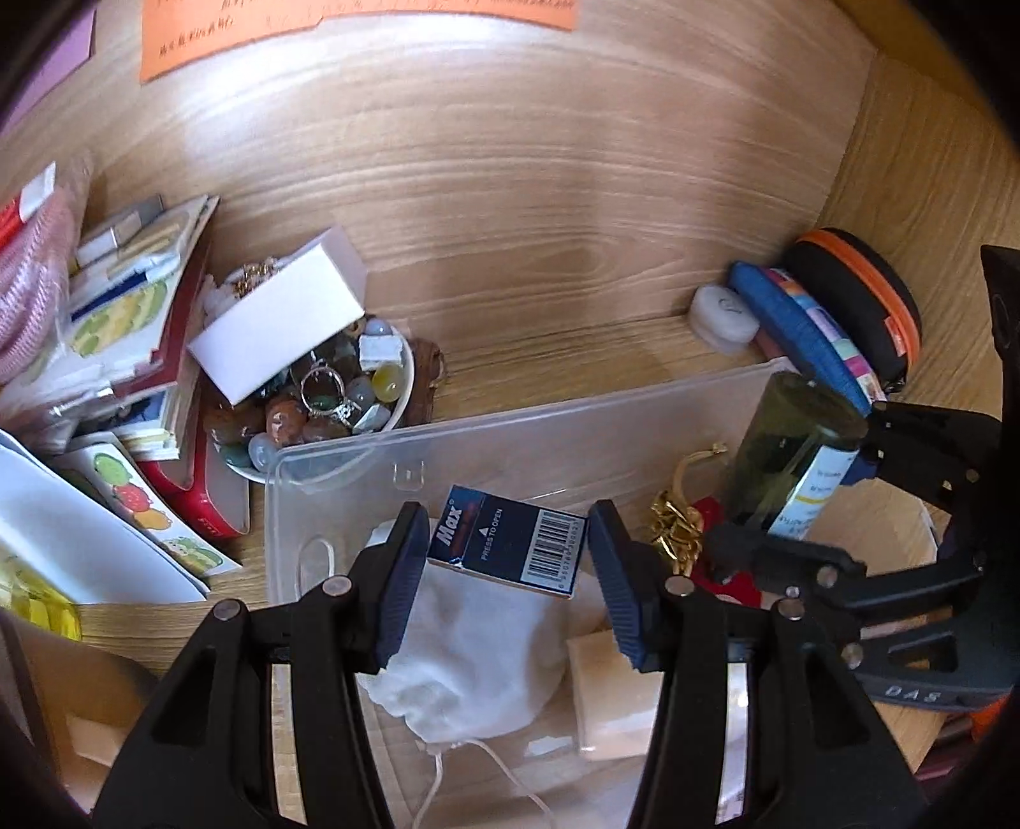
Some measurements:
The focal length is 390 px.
**Question:** To bring the white box at (281, 319) to the dark blue Max staple box at (507, 549), should the robot move it toward the left or the right side of the image?
**Answer:** Right.

**Question:** Which direction, right or left, would a robot push the white cloth pouch at (472, 645) to get it to the white box at (281, 319)?
**Answer:** Left.

**Question:** As seen in the frame, should the dark blue Max staple box at (507, 549) be carried up or down to reach the white box at (281, 319)?
**Answer:** Up.

**Question:** To be placed on the white box at (281, 319), does the white cloth pouch at (472, 645) have to go down or up in the frame?
**Answer:** Up.

